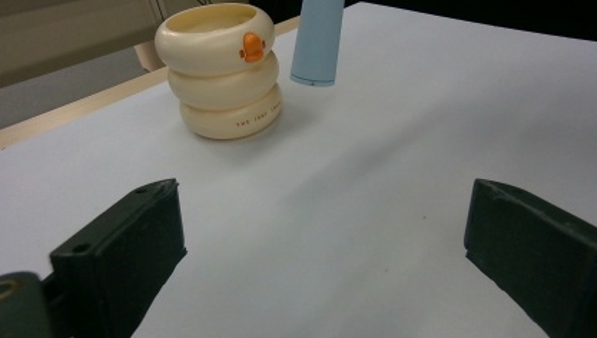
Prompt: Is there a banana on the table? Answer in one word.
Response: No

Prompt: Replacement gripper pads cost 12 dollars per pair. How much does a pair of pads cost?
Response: 12 dollars

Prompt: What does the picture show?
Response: Two dark gripper jaws are over a white tabletop, with a cream ringed holder and part of a light blue object further back.

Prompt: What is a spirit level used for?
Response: A spirit level is used to check whether a surface is perfectly horizontal or vertical.

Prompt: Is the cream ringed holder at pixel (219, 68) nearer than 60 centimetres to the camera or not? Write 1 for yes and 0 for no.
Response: 1

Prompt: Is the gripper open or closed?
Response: The gripper is open, with its two jaws spread well apart.

